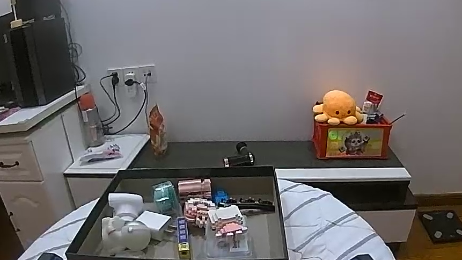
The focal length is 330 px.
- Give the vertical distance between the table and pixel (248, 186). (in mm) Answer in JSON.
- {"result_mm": 19}
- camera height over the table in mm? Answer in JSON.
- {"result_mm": 316}
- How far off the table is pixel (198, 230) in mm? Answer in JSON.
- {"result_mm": 0}
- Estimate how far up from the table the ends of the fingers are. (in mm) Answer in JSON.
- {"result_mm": 225}
